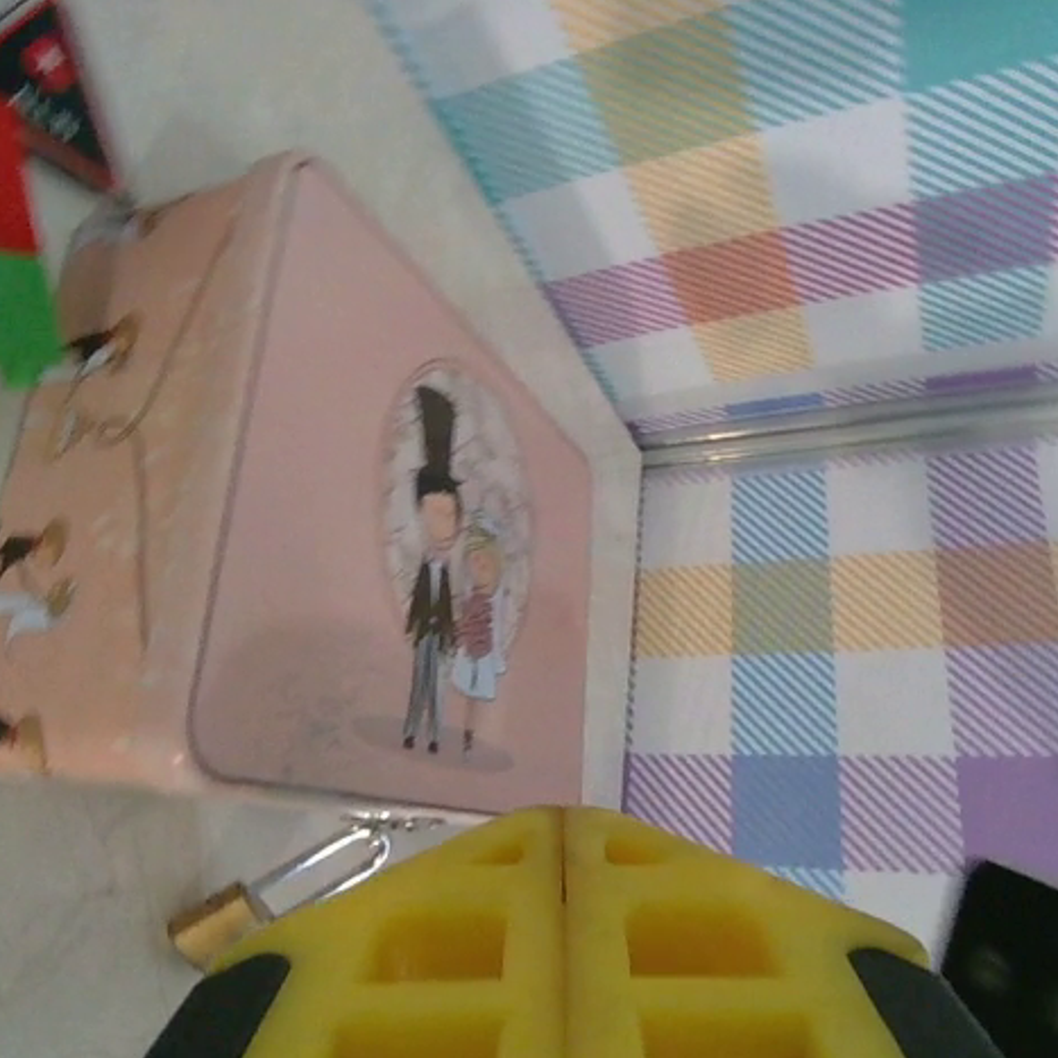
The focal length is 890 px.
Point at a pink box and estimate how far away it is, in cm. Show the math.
Location: (288, 553)
Endpoints: (261, 786), (306, 160)
Size in the image = √((306 − 261)² + (786 − 160)²) = 628 px
Physical size ≈ 17.0 cm
Distance from the camera = focal length × physical size ÷ size in the image = 890 × 17.0 ÷ 628 = 24.1 cm
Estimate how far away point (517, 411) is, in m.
0.372
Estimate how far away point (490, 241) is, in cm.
56.9
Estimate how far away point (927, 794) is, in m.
0.687
